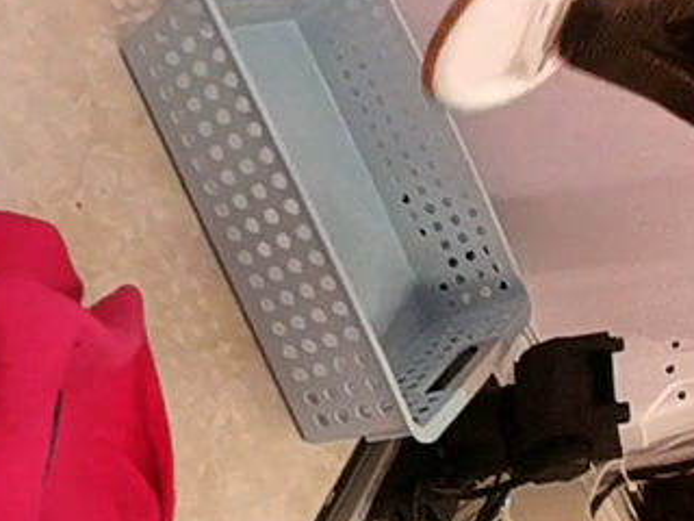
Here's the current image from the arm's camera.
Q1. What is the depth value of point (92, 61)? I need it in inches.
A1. The estimated depth of point (92, 61) from the camera is 16.0 in.

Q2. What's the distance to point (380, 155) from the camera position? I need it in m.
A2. The distance between the lens and point (380, 155) is 0.582 m.

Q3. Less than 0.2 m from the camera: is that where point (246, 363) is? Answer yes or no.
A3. No

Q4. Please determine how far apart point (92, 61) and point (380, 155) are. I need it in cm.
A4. Straight-line distance, point (92, 61) to point (380, 155): 24.6 cm.

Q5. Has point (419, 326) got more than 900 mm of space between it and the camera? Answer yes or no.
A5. No

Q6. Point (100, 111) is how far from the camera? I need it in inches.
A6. Seen from the camera, point (100, 111) lies at a depth of 15.9 in.

